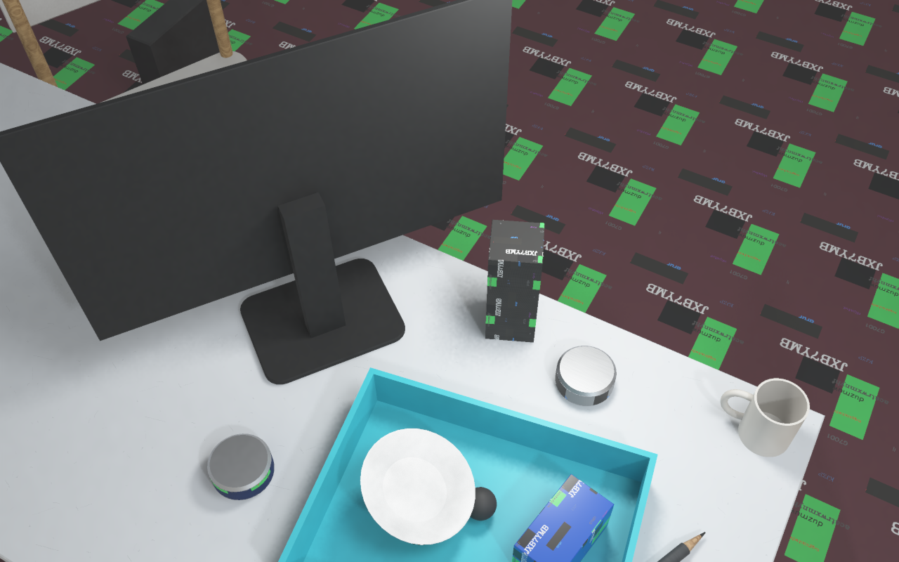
Prompt: How far is the can at pixel 585,375 from where the picture was taken?
Response: about 4.3 feet

Prompt: Could you figure out which of point 177,173 and point 411,377 is farther away?
Response: point 411,377

Prompt: Estimate the distance from the camera to point 185,211.
Response: about 3.7 feet

Prompt: Calculate the distance from the mug at pixel 777,407 to the monitor at pixel 274,180.
Response: about 2.5 feet

